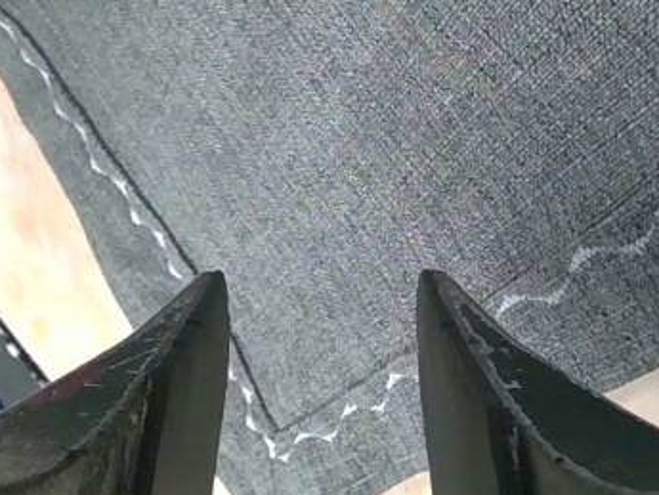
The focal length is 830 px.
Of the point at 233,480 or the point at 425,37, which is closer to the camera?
the point at 425,37

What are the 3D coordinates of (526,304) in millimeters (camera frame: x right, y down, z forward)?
(40, 11, 168)

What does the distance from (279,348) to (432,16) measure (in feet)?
0.36

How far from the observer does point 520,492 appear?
6.9cm

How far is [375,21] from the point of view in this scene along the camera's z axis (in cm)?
17.1

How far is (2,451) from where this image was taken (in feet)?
0.24

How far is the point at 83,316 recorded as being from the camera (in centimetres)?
34.0

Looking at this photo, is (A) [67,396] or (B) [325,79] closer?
(A) [67,396]

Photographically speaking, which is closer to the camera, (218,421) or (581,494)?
(581,494)

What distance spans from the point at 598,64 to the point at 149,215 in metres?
0.16

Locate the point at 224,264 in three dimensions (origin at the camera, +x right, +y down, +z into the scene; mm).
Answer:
(-31, 5, 244)

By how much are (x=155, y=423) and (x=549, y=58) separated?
0.321 ft

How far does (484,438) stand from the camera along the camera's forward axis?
82 millimetres

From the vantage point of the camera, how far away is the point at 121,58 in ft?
0.79

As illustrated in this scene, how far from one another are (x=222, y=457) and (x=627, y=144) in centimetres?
17.1

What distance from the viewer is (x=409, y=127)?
0.17m

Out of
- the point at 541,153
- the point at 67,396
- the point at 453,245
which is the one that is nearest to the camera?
the point at 67,396

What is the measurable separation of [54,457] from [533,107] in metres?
0.11

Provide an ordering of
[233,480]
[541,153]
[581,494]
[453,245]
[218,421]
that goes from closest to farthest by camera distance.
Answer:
[581,494] → [218,421] → [541,153] → [453,245] → [233,480]

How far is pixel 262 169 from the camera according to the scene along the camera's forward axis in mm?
215

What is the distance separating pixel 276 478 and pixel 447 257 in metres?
0.10

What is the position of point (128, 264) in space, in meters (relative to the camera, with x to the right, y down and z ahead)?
(-0.065, 0.005, 0.273)

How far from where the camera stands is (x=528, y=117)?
6.05 inches
